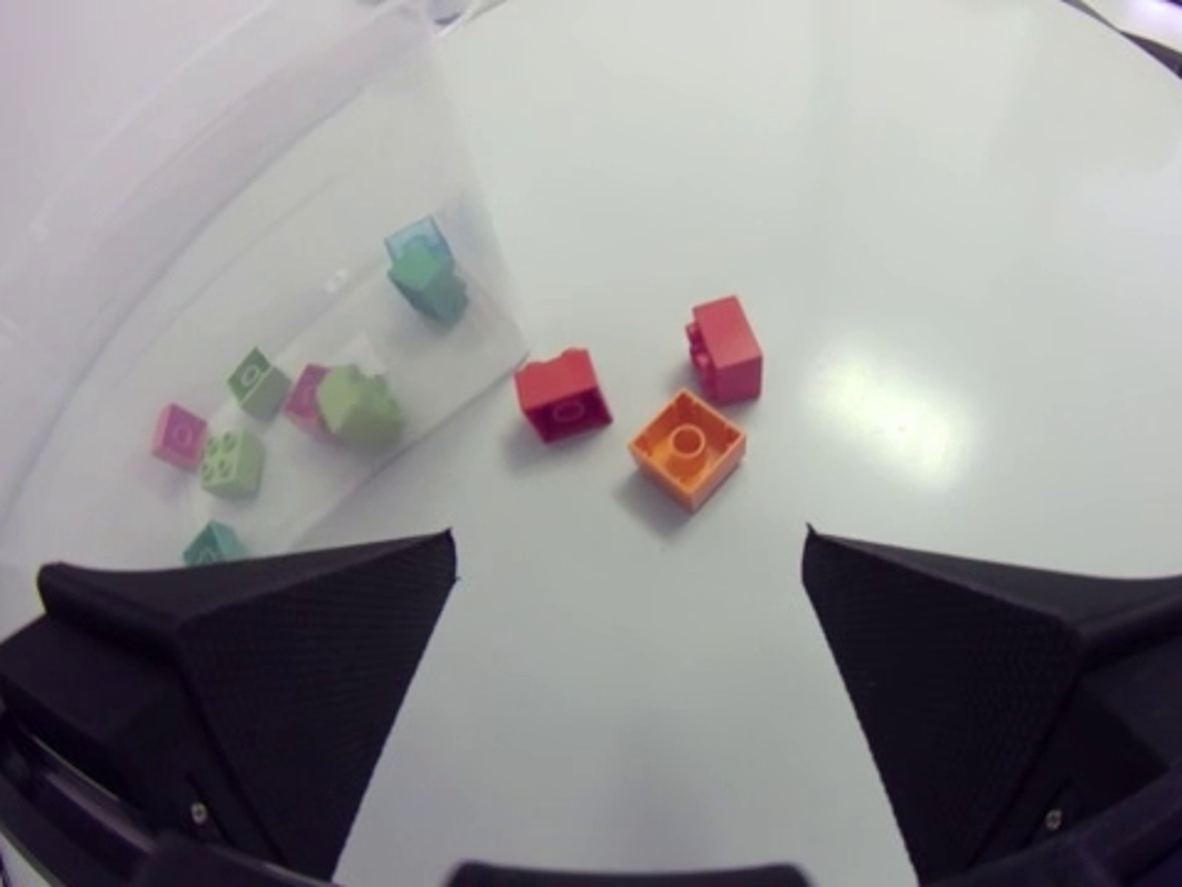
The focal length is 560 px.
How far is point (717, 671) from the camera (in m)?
0.18
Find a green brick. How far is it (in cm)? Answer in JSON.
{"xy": [232, 454], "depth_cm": 17.4}
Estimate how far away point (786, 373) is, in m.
0.23
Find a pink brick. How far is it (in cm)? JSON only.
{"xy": [183, 429], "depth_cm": 14.8}
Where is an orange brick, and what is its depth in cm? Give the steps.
Pixel: (685, 447)
Edge pixels: (656, 415), (722, 481)
Size in the image = √((722 - 656)² + (481 - 415)²) = 93 px
True size ≈ 3.6 cm
Distance from the camera = focal length × true size / size in the image = 560 × 3.6 / 93 = 21.7 cm
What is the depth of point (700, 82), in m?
0.35
